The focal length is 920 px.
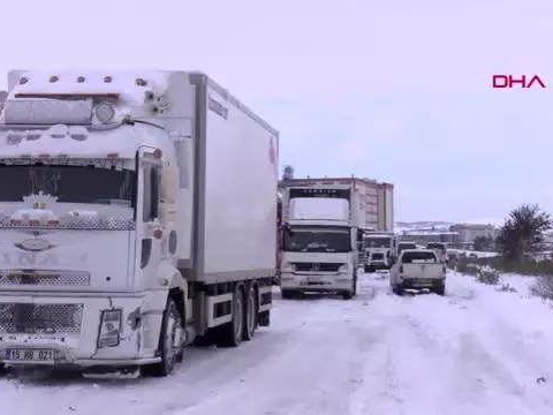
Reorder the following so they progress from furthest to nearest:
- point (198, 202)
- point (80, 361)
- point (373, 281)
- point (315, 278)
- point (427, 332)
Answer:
point (373, 281), point (315, 278), point (427, 332), point (198, 202), point (80, 361)

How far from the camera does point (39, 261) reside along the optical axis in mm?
10476

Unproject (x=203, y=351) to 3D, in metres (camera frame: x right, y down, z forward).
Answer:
(-1.19, 2.34, 15.00)

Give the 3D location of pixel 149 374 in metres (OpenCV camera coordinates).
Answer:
(-1.59, 2.08, 11.48)

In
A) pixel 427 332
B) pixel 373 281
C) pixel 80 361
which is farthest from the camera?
pixel 373 281

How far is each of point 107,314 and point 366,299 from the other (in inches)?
865

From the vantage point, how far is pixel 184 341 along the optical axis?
41.2ft

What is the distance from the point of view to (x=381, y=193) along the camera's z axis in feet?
195

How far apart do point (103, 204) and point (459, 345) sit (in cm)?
768

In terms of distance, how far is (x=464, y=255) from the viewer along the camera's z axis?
79.6 m

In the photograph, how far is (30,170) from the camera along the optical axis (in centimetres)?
1078

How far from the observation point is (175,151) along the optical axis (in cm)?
1200

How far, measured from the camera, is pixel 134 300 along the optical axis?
34.4 feet

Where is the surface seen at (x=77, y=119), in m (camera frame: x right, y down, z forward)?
(-2.40, -1.06, 11.12)

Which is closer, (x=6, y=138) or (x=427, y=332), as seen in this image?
(x=6, y=138)

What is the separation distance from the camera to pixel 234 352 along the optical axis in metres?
14.8

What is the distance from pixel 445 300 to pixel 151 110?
2011 cm

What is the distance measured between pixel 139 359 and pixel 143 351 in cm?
11

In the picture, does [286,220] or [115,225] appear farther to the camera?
[286,220]

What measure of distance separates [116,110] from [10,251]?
7.51 feet

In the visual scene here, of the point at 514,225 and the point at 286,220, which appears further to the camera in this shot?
the point at 514,225

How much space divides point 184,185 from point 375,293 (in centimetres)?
2468

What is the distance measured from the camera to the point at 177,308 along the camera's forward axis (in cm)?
1220
